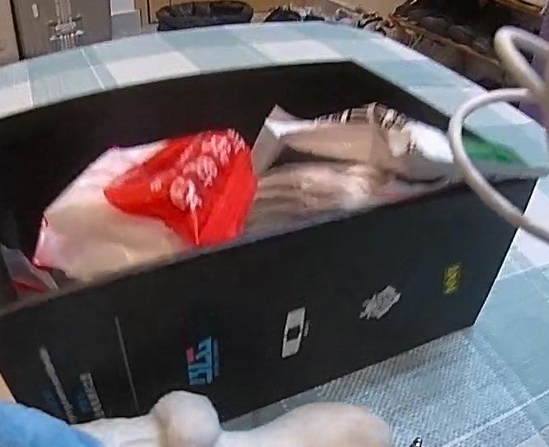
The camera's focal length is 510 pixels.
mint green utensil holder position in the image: not visible
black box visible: yes
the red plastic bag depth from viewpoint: 12.9 cm
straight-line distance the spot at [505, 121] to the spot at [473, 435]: 33.2 cm
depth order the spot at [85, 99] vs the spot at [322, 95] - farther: the spot at [322, 95]
